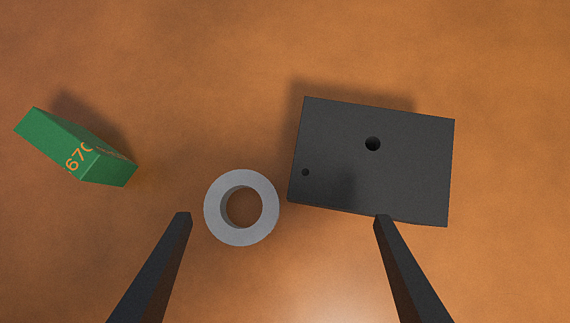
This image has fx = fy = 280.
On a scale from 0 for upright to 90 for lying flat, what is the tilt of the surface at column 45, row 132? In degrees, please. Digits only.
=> 90
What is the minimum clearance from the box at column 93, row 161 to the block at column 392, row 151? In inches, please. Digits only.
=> 5.1
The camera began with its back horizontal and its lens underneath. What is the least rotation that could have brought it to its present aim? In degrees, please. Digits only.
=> 11
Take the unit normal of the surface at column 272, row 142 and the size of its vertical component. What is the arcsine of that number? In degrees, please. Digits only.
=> 90
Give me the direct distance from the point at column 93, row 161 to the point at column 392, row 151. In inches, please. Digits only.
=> 7.8
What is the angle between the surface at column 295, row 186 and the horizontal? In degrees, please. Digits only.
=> 0
